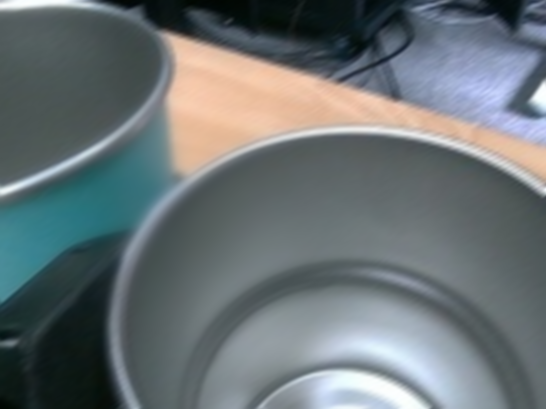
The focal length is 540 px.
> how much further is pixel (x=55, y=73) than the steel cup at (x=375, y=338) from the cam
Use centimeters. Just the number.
4.1
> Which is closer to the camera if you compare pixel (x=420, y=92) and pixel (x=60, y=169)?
pixel (x=60, y=169)
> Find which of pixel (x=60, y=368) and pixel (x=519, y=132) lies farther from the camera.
pixel (x=519, y=132)
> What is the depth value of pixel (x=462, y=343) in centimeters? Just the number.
11.1
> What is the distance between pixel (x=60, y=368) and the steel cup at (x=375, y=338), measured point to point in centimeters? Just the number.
7.7
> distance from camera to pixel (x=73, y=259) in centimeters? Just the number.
8.2
